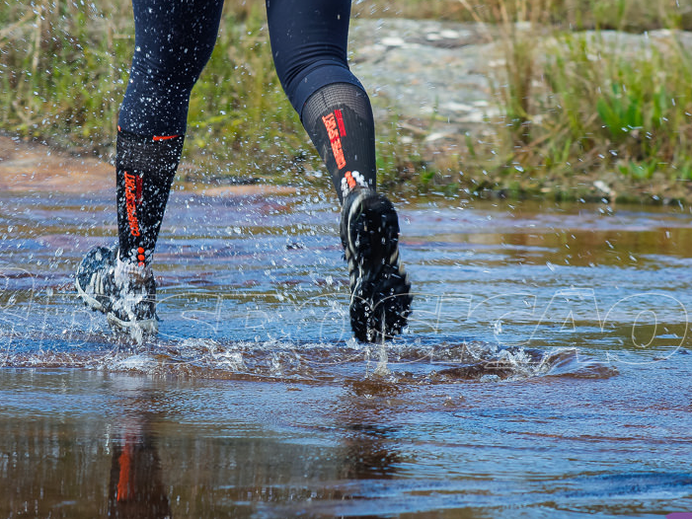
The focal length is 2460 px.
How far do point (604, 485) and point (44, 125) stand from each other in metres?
9.61

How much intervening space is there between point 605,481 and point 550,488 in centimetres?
10

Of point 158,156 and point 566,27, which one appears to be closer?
point 158,156

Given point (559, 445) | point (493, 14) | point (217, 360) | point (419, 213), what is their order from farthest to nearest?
point (493, 14)
point (419, 213)
point (217, 360)
point (559, 445)

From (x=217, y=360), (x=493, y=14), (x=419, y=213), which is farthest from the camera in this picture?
(x=493, y=14)

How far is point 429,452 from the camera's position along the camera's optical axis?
11.0 feet

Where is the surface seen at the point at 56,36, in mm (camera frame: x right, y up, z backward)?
(-1606, 1242, -13647)

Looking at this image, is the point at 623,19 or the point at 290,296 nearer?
the point at 290,296

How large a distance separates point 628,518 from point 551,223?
653 cm

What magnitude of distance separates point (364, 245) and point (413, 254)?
353 cm

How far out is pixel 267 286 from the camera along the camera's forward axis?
652 centimetres

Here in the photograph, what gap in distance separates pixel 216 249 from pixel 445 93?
6.27m

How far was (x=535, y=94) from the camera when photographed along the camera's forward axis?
12424mm

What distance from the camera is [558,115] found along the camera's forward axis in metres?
12.3

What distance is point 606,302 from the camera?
20.1 ft

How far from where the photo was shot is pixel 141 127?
17.0 ft

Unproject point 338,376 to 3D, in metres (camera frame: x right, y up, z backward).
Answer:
(-0.01, -0.21, -4.37)

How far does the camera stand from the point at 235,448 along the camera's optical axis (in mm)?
3349

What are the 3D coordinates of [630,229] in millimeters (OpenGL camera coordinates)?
(1051, 111, -9128)

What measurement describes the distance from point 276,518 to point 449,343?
7.47 ft

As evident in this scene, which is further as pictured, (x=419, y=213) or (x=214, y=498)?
(x=419, y=213)

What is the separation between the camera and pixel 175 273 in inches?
272

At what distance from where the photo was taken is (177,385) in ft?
13.6
